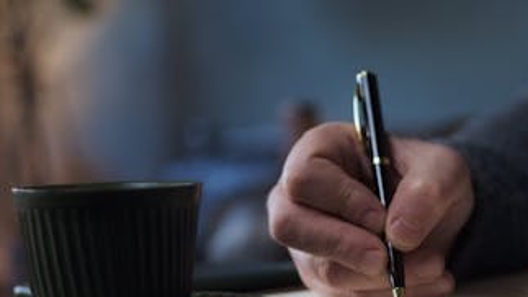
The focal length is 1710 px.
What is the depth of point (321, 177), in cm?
92.9
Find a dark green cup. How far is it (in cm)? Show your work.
Location: (110, 253)
Edge pixels: (26, 253), (193, 255)
Apparent span = sqrt((193 - 26)^2 + (255 - 253)^2) = 167 px
True span: about 7.6 cm
Distance from the camera = focal length * true span / apparent span = 1710 * 7.6 / 167 = 77.8 cm
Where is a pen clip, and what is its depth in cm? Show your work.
Location: (360, 118)
Edge pixels: (355, 84), (366, 152)
Apparent span = sqrt((366 - 355)^2 + (152 - 84)^2) = 69 px
True span: about 4.0 cm
Distance from the camera = focal length * true span / apparent span = 1710 * 4.0 / 69 = 99.1 cm
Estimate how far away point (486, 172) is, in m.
1.036
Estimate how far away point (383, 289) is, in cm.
89.7
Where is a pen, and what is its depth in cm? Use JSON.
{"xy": [380, 168], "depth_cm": 93.5}
